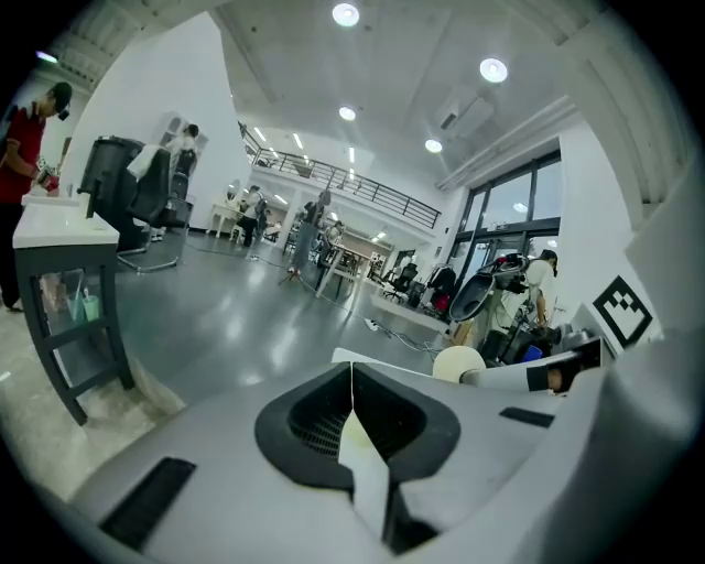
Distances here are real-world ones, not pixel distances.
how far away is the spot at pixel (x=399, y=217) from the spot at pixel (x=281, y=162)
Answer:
It's about 5.21 m.
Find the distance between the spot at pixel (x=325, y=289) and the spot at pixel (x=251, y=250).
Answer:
2.08 m
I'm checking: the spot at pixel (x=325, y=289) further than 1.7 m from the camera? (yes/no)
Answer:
Yes
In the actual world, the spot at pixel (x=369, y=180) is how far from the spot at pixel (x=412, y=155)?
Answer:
About 1.83 m.
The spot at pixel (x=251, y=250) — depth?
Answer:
Depth: 3.41 m.
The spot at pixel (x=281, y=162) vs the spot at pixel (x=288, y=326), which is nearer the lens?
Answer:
The spot at pixel (x=288, y=326) is in front.
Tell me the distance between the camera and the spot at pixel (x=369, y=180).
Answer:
The depth is 5.77 m.
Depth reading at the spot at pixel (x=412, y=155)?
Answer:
Its depth is about 4.99 m.
